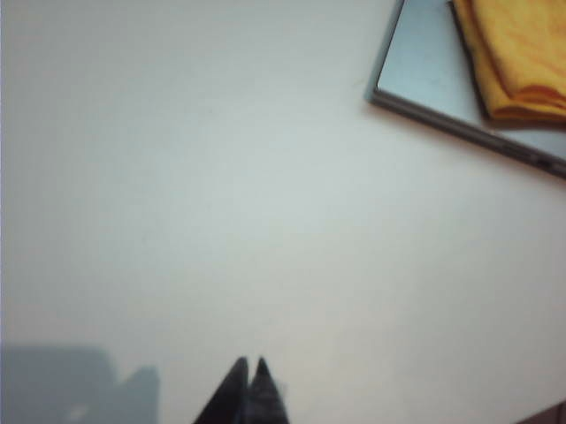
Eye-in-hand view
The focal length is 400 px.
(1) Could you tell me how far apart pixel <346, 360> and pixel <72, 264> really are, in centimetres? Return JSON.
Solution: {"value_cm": 19.1}
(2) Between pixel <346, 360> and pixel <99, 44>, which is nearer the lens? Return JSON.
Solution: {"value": "pixel <346, 360>"}
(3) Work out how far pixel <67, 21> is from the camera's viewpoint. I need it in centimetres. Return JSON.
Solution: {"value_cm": 34.0}
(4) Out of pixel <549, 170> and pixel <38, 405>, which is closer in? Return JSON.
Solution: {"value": "pixel <38, 405>"}
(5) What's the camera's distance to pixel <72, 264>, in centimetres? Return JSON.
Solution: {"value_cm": 26.3}
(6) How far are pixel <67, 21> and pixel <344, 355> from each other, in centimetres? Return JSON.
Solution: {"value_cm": 34.9}
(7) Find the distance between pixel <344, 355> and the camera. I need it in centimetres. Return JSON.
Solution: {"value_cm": 27.0}
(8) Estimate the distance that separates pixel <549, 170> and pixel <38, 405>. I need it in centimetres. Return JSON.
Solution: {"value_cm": 41.8}
